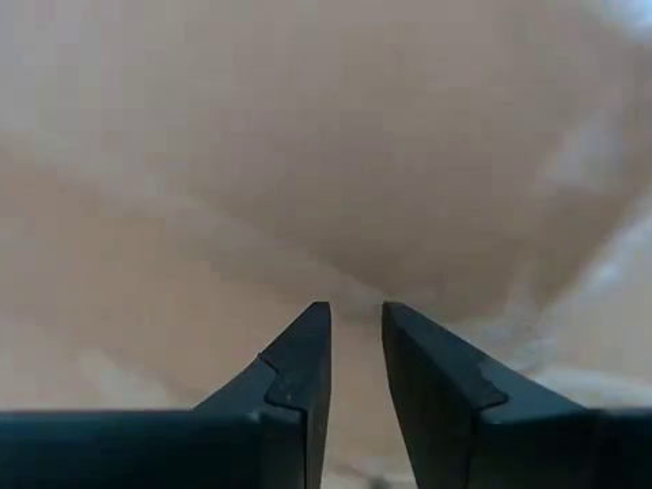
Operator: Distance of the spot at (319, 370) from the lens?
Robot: The camera is 2.8in from the spot at (319, 370).
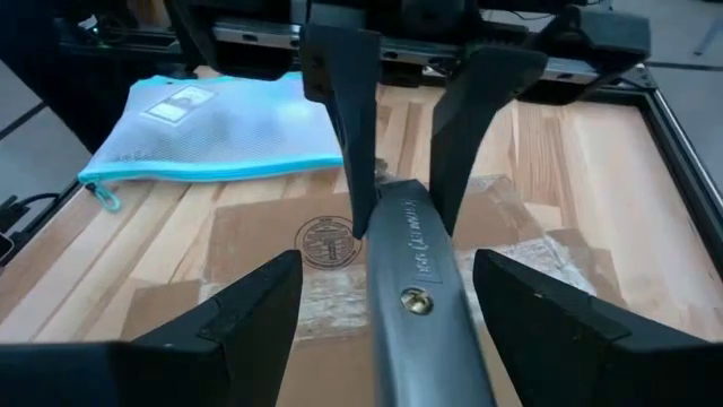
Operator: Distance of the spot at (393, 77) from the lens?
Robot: The camera is 7.5in from the spot at (393, 77).
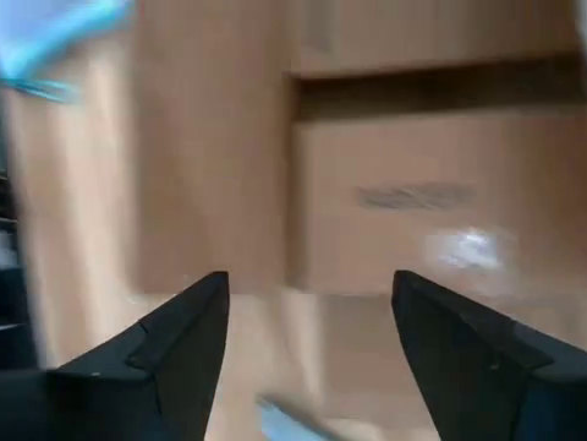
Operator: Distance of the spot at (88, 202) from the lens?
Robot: The camera is 14.4in from the spot at (88, 202).
